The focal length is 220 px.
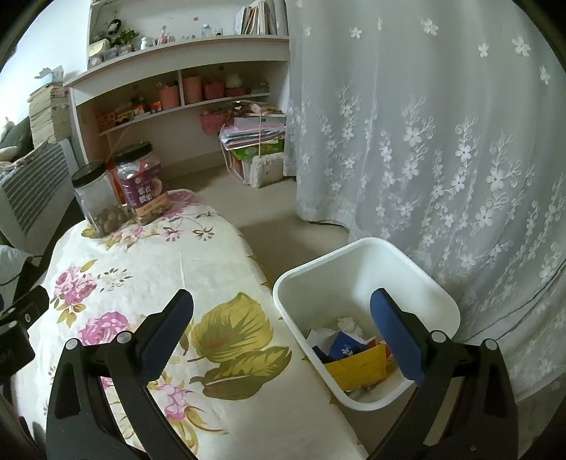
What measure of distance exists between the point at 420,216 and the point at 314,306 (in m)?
0.33

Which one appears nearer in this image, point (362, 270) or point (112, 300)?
point (112, 300)

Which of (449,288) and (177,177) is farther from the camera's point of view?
(177,177)

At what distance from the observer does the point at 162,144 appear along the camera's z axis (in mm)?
1077

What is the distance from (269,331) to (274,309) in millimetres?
32

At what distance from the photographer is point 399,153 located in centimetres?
39.4

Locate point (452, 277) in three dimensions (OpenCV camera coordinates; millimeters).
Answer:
(356, 97, 348)

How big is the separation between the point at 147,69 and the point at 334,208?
921 millimetres

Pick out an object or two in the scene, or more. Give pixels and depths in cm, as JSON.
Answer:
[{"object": "trash", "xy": [353, 354], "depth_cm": 34.2}]

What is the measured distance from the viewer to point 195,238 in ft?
1.24

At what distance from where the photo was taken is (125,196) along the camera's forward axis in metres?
0.38

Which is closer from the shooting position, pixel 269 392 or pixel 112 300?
pixel 269 392

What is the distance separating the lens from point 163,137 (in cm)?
105.6

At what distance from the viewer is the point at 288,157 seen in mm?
1026

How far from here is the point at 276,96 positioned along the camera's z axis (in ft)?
3.29

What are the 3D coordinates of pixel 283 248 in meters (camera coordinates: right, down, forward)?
(0.000, 0.058, 0.731)

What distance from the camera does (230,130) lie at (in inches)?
36.75

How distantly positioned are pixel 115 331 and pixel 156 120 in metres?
1.19
